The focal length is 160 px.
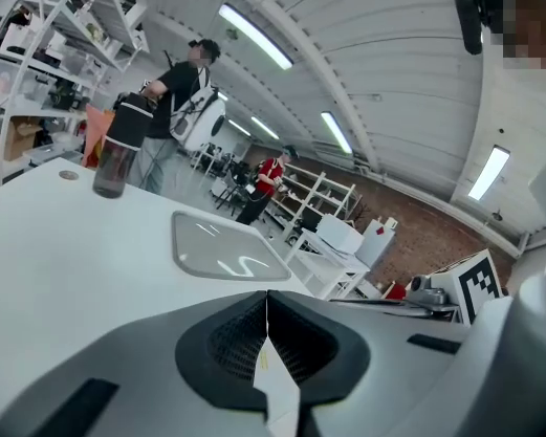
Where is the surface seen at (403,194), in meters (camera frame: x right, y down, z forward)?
(3.074, -0.529, 3.112)

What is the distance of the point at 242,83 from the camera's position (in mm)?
3318

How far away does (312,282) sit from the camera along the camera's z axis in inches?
96.60

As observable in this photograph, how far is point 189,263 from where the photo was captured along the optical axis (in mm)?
295

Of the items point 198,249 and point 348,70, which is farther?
point 348,70

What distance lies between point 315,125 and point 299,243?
3514mm

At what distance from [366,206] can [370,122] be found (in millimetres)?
2010

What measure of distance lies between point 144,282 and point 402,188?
4.220 metres

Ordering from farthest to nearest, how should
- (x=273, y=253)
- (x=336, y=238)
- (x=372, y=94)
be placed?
(x=372, y=94) > (x=336, y=238) > (x=273, y=253)

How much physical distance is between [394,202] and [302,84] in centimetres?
326.6

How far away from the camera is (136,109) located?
0.751 feet

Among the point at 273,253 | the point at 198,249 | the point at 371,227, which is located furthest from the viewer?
the point at 371,227

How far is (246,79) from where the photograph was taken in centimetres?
283.3

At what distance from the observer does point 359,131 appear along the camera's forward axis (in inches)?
101.54

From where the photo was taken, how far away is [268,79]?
8.945ft

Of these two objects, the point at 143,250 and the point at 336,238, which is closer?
the point at 143,250

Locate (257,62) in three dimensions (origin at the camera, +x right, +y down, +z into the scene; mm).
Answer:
(-284, -3083, 2316)

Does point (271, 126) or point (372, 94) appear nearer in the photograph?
point (372, 94)

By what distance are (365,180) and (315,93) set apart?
249.8cm

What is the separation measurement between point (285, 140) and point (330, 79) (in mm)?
3366

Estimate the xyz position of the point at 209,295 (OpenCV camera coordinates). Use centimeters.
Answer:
(-11.5, 14.1, 26.3)

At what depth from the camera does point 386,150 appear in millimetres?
2780

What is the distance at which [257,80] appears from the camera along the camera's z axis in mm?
2910
